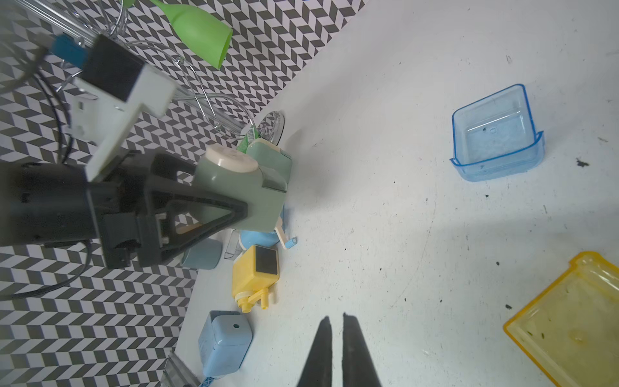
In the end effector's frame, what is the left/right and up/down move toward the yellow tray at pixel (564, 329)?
Right: 13.2 cm / down: 2.7 cm
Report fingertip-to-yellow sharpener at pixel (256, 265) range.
Approx. 24.5 cm
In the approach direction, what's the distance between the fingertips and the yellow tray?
Approx. 1.6 cm
